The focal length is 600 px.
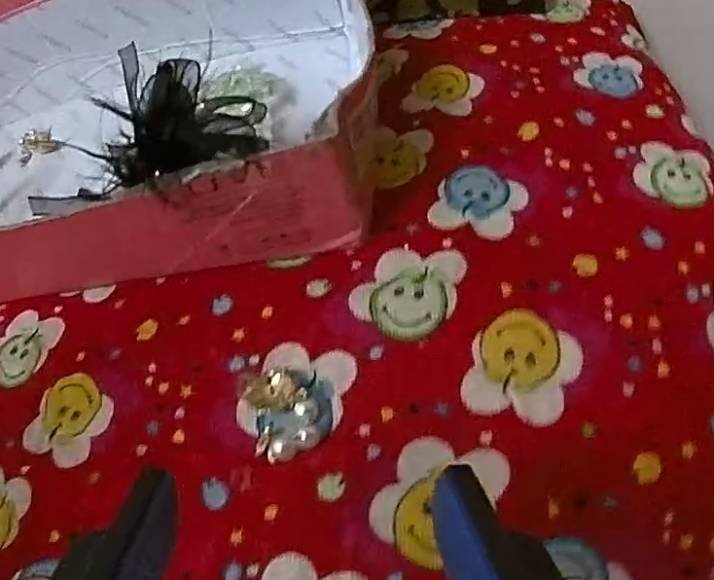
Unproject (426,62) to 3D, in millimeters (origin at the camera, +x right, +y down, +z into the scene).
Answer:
(37, -116, 289)

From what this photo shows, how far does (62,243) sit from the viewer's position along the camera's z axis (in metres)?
0.206

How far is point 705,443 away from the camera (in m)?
0.155

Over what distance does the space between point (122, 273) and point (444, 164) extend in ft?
0.454

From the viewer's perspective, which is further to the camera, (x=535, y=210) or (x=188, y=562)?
(x=535, y=210)

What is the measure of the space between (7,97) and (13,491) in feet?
0.894

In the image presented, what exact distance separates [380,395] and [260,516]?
0.174 feet

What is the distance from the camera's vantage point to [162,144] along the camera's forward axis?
188mm

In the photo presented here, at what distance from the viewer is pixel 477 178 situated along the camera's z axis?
235 mm

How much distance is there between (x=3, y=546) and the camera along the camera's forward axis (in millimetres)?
170

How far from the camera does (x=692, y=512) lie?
0.474ft

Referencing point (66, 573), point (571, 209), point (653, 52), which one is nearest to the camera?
point (66, 573)

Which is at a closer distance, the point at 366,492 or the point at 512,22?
the point at 366,492

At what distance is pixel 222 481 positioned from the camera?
17.7 centimetres

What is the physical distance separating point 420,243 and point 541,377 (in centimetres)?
6.8

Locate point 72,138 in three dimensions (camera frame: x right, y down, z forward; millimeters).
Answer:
(-161, -89, 307)

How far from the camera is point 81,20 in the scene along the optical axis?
29.5 centimetres

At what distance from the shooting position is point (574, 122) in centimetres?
24.6

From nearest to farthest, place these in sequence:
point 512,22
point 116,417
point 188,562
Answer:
1. point 188,562
2. point 116,417
3. point 512,22

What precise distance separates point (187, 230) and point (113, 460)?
8.6cm

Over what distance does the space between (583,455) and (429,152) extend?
141 millimetres

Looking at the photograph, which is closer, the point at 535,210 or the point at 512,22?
the point at 535,210

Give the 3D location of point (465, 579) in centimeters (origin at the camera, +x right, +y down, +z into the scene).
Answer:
(1.9, 4.9, 9.2)
